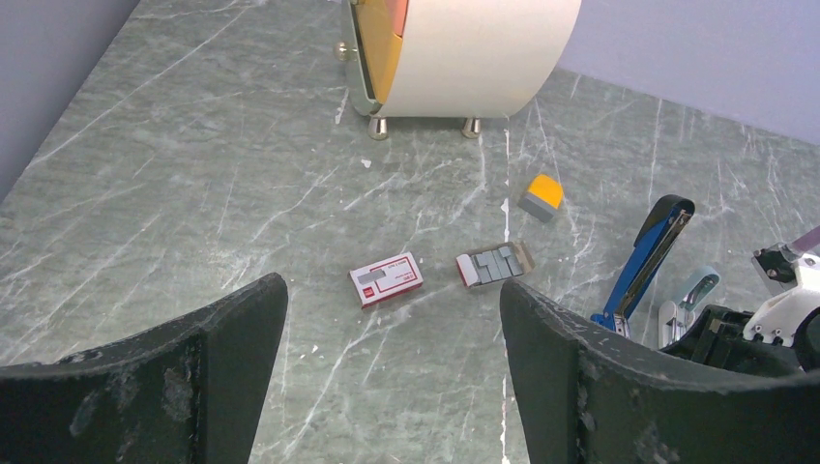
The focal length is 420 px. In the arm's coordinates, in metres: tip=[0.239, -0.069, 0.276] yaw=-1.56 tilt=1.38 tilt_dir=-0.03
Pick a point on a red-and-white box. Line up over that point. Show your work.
Red-and-white box: pixel (388, 277)
Spot straight below the gripper: (329, 387)
Error right in the image ≈ 0.047 m
Error up in the image ≈ 0.105 m
Image right, in the arm's axes = (cos(yaw), sin(yaw)) = (cos(-1.56), sin(-1.56)) = (0.011, -1.000)
Image up, in the arm's axes = (-sin(yaw), cos(yaw)) = (1.000, 0.011)
Move = error right × image right + error up × image up = 0.047 × (0.011, -1.000) + 0.105 × (1.000, 0.011) = (0.106, -0.046) m
New position = tip + move = (0.239, -0.069) + (0.106, -0.046) = (0.345, -0.115) m
Distance to move = √(0.106² + (-0.046)²) = 0.116 m
Lined up before the move (within 0.02 m)? 0.116 ≥ 0.02, so no
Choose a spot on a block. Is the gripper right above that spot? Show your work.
Block: pixel (541, 197)
Spot straight below the gripper: (329, 387)
Error right in the image ≈ 0.231 m
Error up in the image ≈ 0.227 m
Image right, in the arm's axes = (cos(yaw), sin(yaw)) = (cos(-1.56), sin(-1.56)) = (0.011, -1.000)
Image up, in the arm's axes = (-sin(yaw), cos(yaw)) = (1.000, 0.011)
Move = error right × image right + error up × image up = 0.231 × (0.011, -1.000) + 0.227 × (1.000, 0.011) = (0.230, -0.229) m
New position = tip + move = (0.239, -0.069) + (0.230, -0.229) = (0.469, -0.298) m
Distance to move = √(0.230² + (-0.229)²) = 0.325 m
Lined up (within 0.02 m)? 0.325 ≥ 0.02, so no
